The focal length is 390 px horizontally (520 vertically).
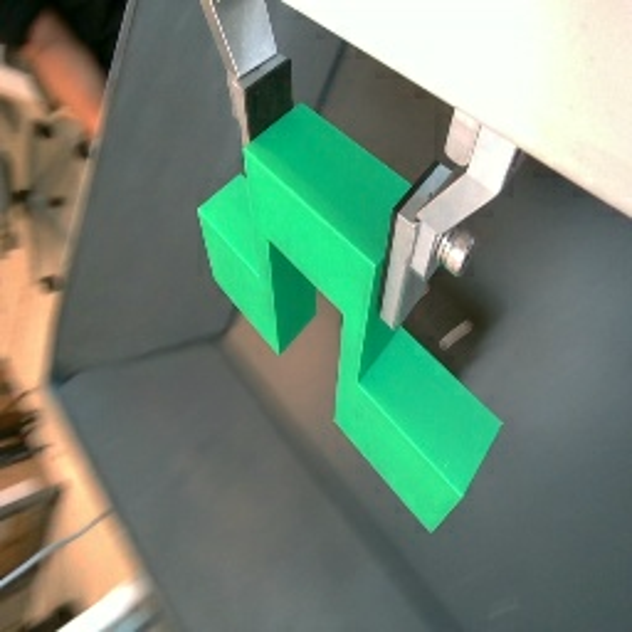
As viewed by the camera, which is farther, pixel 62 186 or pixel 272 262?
pixel 62 186

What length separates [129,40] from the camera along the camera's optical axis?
0.388 meters

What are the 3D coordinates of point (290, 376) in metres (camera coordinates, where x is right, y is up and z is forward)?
(-0.025, -0.059, 0.499)

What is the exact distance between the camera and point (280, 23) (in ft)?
1.377

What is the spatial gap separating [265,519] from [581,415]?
0.336m

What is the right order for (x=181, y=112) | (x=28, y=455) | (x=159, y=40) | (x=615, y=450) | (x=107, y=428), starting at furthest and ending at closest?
(x=28, y=455)
(x=107, y=428)
(x=181, y=112)
(x=159, y=40)
(x=615, y=450)

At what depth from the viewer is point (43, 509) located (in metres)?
2.222

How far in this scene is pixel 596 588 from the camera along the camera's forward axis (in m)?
0.343

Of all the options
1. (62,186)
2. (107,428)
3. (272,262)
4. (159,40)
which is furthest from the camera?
(62,186)

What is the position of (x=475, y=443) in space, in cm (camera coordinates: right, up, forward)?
(6.3, -3.7, 14.6)

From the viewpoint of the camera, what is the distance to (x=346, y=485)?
46.5cm

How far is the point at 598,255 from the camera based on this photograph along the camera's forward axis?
1.086ft

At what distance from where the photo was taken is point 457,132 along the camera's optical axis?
0.102 metres

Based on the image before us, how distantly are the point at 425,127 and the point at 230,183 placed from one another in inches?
10.48

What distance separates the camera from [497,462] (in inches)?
14.94

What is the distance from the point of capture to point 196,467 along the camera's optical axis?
47.8cm

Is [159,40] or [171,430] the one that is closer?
[159,40]

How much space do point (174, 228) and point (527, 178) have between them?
0.393 m

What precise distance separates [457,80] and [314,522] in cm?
44.2

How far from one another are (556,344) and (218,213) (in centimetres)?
31.7

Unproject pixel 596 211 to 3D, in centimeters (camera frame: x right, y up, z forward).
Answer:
(24.9, 6.8, 33.0)

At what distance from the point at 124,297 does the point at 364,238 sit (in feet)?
1.517

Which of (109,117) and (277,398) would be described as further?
(277,398)
